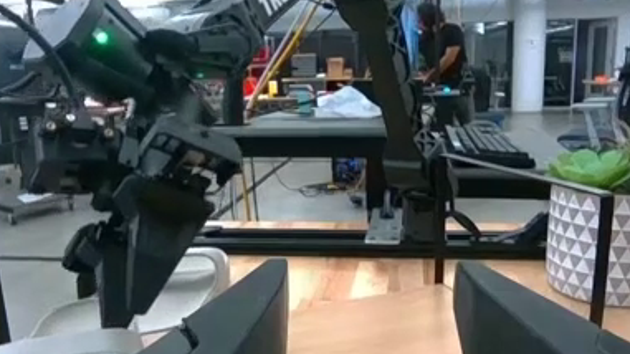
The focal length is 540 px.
How far back from the lens is the surface at (131, 57)? -> around 14.8 inches
Distance of the surface at (224, 12) from the lens? -> around 16.5 inches
Give me the depth of the surface at (513, 301). -> around 3.3 inches
Could you check if the surface at (128, 37) is closer to the camera than 8 inches? -> no
Which is nearer in depth, the surface at (400, 250) or the surface at (48, 162)? -> the surface at (48, 162)
Checking: how far is the surface at (63, 156) from my camera right now? -> around 14.4 inches
